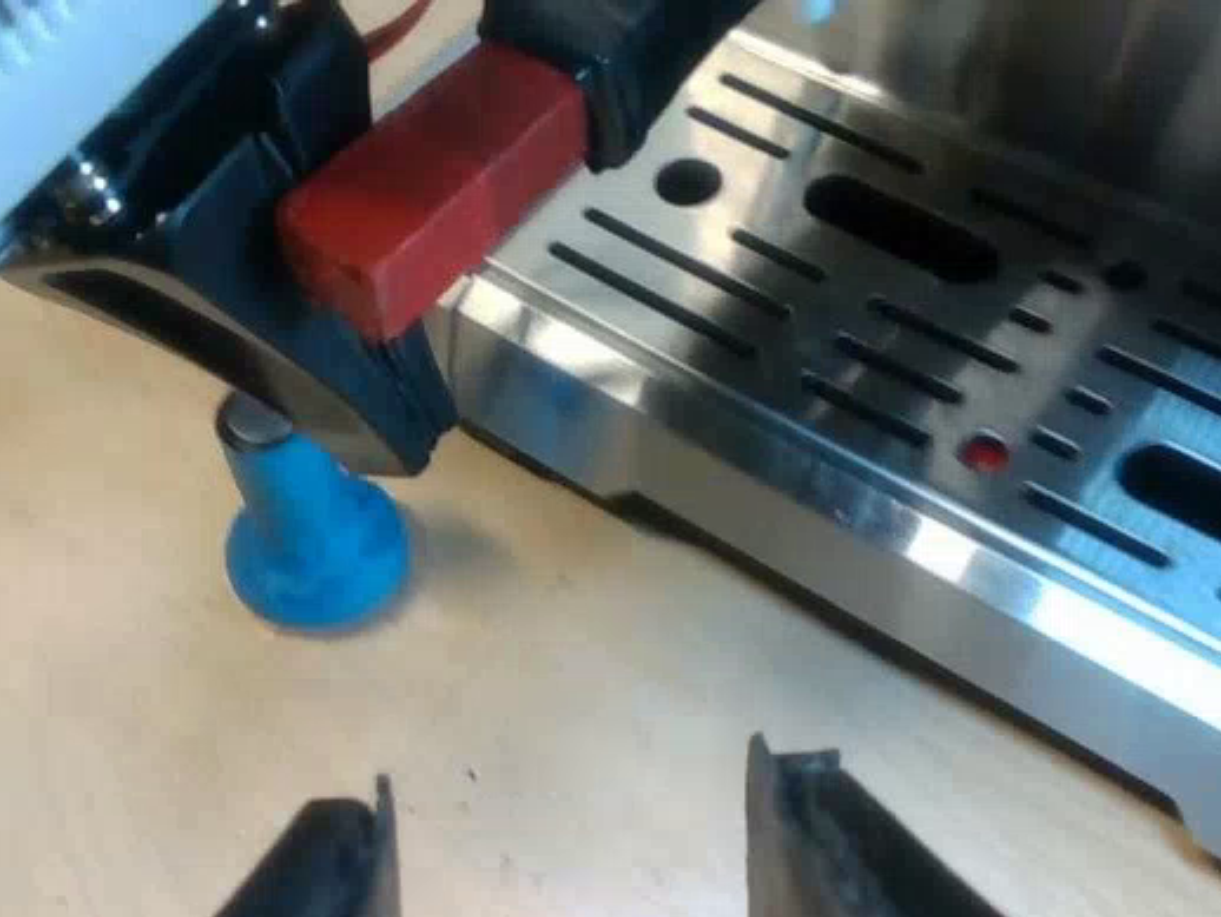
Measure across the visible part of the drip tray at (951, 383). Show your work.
Real size ~ 13.0 cm
Opposite edges: (848, 610), (1094, 186)
Size in the image = sqrt((1094 - 848)**2 + (610 - 186)**2) = 490 px
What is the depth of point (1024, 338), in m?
0.350
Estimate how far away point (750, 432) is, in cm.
34.6
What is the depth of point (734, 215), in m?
0.379
